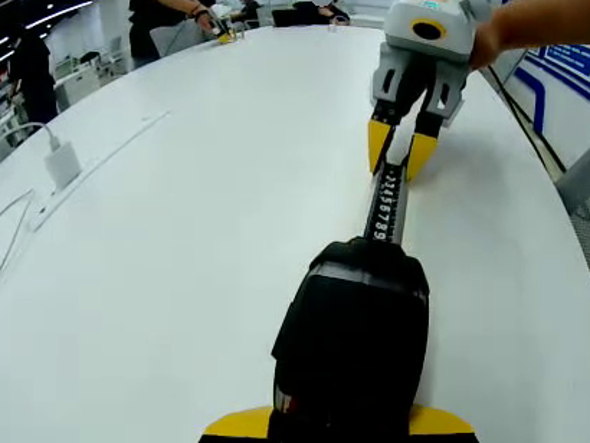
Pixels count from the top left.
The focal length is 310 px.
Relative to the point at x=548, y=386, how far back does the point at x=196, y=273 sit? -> 0.090 meters.
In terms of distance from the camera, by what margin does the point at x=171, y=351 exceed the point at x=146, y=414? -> 0.030 meters.
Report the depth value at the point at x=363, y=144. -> 0.329 meters.
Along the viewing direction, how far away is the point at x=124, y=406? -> 0.134 meters.
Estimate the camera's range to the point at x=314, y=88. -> 0.497 meters.
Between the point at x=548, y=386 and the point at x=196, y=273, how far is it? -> 0.249 meters.
